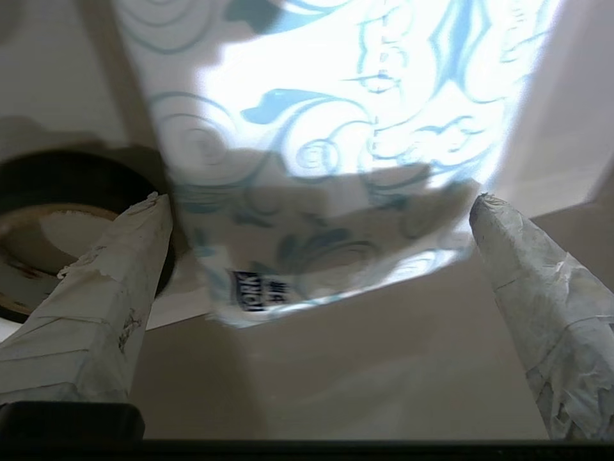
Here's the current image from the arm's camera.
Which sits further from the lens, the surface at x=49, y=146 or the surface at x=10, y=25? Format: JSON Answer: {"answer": "surface at x=49, y=146"}
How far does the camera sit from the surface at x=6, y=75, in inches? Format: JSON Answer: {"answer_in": 9.1}
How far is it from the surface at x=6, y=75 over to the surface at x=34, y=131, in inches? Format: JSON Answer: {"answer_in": 1.5}
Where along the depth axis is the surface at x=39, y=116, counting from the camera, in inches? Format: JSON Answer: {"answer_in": 10.0}
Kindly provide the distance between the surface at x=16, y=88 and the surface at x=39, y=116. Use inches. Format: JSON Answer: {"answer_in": 0.8}
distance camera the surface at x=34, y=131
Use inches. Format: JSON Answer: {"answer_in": 10.2}
